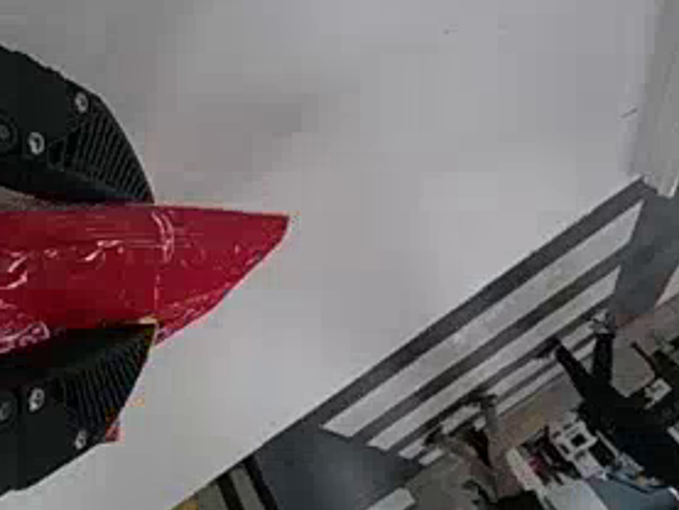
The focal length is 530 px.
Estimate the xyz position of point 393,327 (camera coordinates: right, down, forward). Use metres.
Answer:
(0.054, 0.074, 0.548)

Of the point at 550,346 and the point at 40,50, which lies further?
the point at 550,346

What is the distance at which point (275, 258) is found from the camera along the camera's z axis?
0.361 meters

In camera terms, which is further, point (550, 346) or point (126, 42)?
point (550, 346)

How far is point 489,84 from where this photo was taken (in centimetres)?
34.6

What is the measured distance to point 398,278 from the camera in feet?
1.560

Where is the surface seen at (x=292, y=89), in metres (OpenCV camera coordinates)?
(-0.024, -0.083, 0.267)

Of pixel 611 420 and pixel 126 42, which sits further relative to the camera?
pixel 611 420

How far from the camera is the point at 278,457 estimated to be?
3151 millimetres

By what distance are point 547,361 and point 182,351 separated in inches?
207.89

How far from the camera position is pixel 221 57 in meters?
0.235

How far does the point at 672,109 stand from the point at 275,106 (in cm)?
36.8

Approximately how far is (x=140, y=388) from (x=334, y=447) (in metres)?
3.425

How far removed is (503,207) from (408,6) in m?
0.256

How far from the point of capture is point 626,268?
3.990 meters

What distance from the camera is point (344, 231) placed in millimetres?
382

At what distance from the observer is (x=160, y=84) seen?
0.750 feet

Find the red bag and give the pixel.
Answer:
(37,275)
